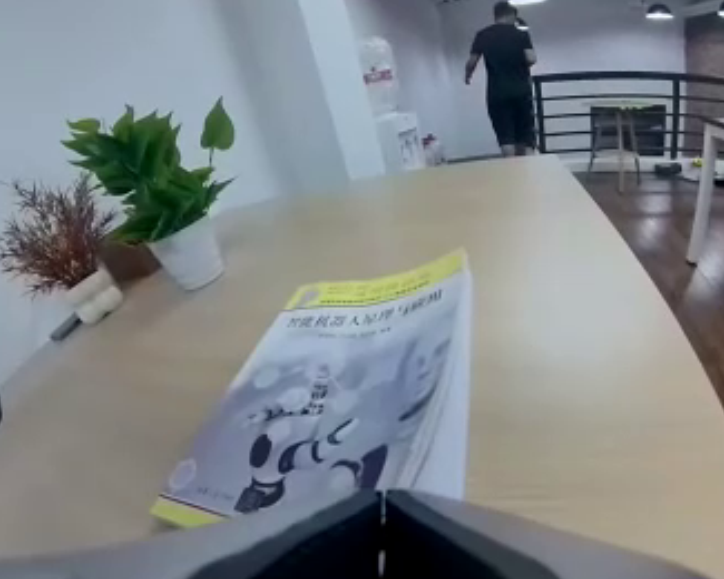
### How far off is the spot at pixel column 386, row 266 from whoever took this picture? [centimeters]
39.6 centimeters

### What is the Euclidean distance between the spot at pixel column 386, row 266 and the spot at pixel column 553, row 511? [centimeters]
30.8 centimeters

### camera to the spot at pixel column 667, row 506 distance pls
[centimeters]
10.6 centimeters

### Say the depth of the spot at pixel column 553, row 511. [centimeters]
12.8 centimeters

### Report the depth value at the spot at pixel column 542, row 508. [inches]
5.1 inches

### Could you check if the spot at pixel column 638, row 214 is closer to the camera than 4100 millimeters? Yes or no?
yes

